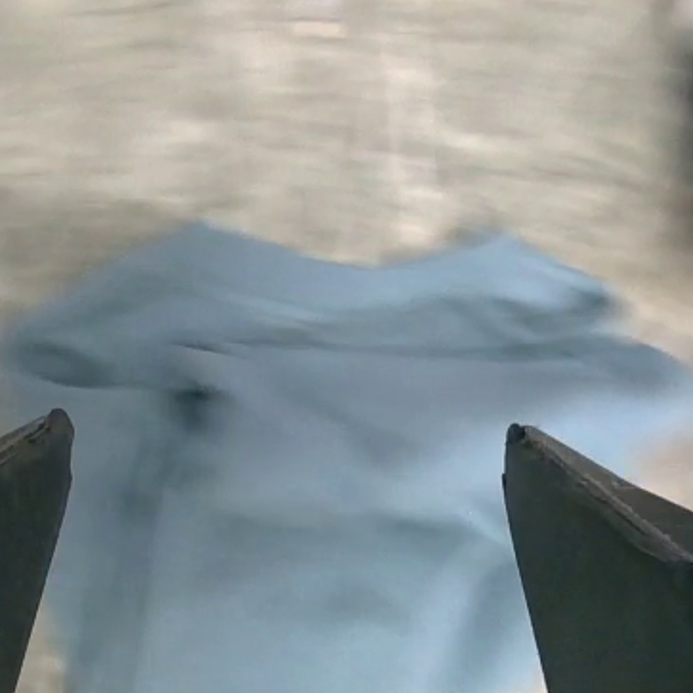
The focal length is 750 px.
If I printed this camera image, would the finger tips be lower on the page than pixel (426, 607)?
no
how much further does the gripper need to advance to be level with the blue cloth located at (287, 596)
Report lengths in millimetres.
37 millimetres
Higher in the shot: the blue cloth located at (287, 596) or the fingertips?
the fingertips
